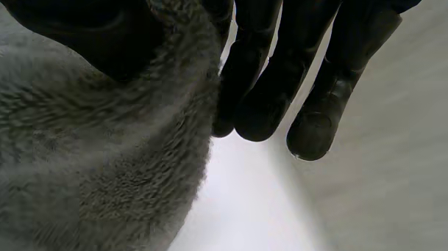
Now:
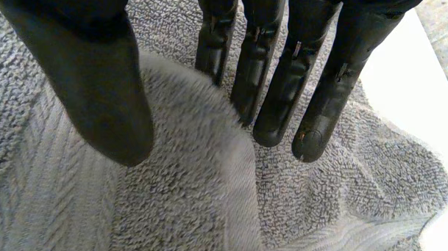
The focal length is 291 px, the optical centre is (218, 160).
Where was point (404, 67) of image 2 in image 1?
[244, 152]
